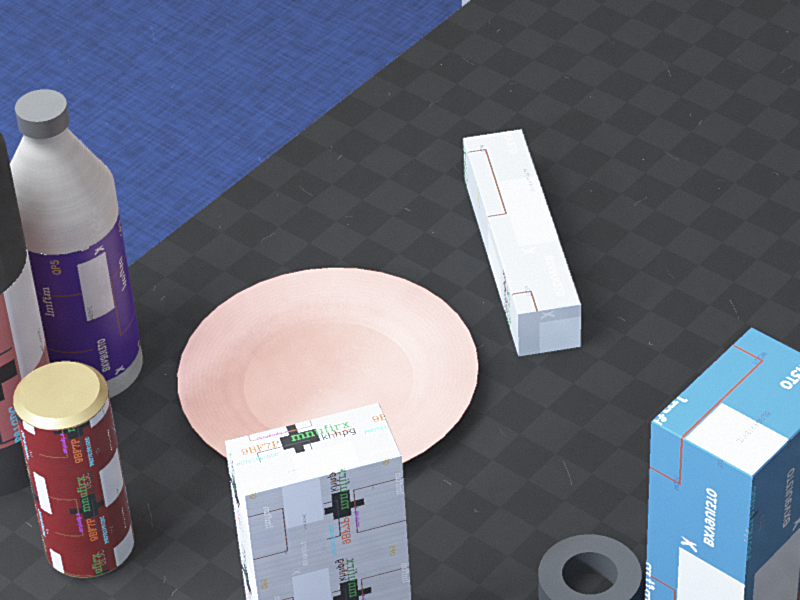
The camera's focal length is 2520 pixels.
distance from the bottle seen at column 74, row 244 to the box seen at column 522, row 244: 0.3 m
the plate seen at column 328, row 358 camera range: 1.6 m
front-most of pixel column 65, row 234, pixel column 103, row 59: Pixel column 65, row 234
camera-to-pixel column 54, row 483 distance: 1.4 m
